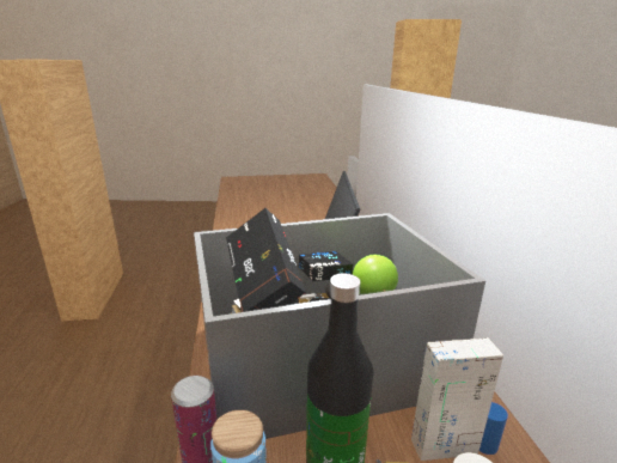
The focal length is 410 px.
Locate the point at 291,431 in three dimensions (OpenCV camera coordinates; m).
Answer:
(-0.027, 0.300, 0.603)

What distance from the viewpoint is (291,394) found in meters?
0.576

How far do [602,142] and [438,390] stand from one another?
0.485 metres

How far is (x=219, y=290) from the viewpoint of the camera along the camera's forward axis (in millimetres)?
806

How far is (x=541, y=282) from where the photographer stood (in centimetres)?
82.8

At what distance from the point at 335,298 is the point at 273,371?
191 millimetres

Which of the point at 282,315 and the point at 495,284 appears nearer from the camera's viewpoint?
the point at 282,315

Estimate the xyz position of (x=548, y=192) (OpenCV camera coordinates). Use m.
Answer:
(0.451, -0.073, 0.803)

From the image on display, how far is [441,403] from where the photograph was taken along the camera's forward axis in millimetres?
533

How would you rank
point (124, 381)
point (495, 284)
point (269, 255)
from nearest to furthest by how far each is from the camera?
1. point (269, 255)
2. point (495, 284)
3. point (124, 381)

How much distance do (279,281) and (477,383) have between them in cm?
29.1

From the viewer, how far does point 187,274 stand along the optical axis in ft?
8.642

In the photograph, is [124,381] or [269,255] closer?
[269,255]

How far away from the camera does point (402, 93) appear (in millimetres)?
1491

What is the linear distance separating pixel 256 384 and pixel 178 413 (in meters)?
0.109

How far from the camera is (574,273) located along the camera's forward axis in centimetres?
74.5

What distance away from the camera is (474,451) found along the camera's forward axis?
57.8 cm
